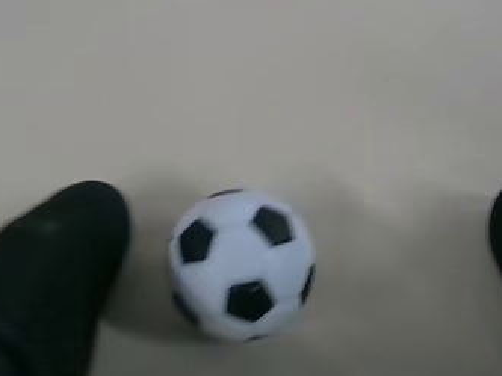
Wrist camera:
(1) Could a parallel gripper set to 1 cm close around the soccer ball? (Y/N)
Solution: N
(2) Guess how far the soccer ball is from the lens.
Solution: Roughly 8 cm
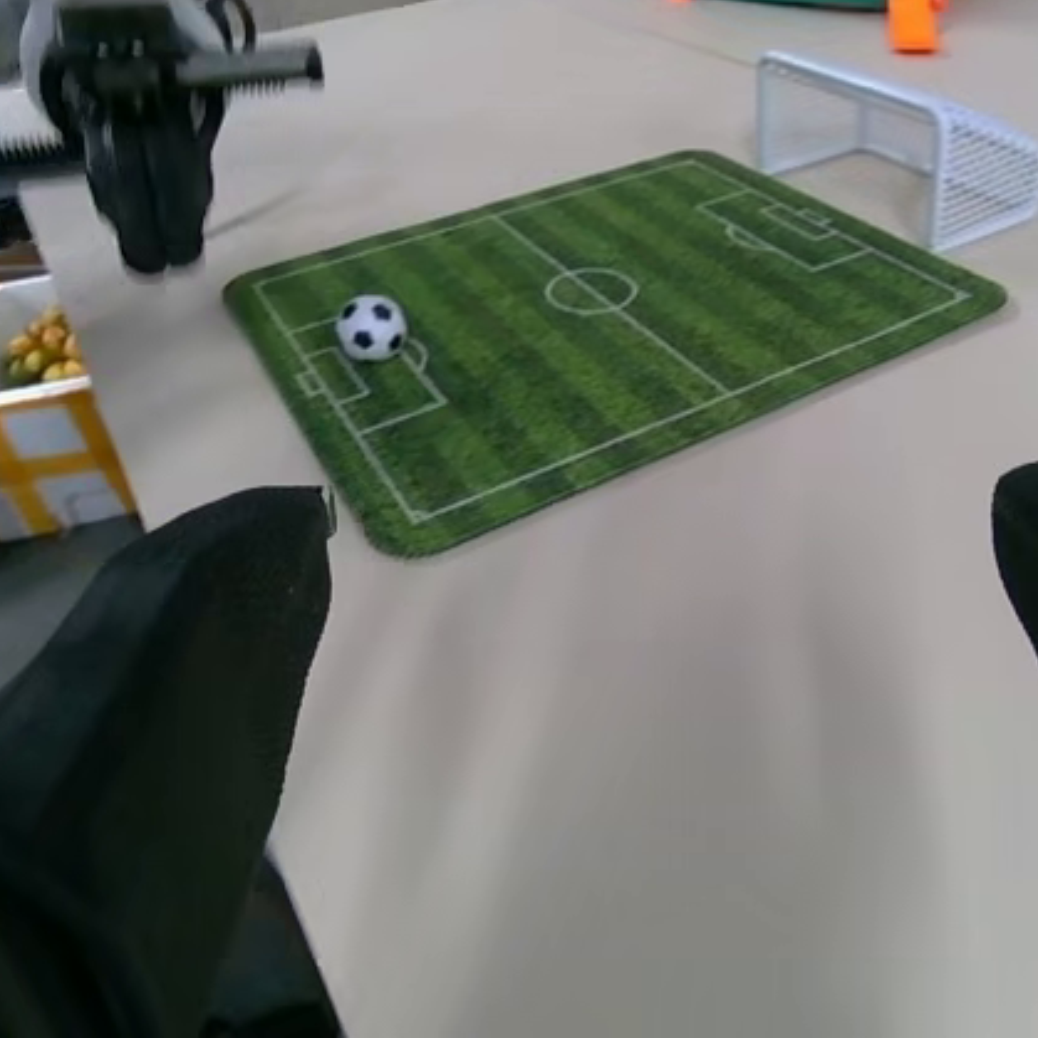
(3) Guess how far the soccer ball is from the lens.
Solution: Roughly 33 cm
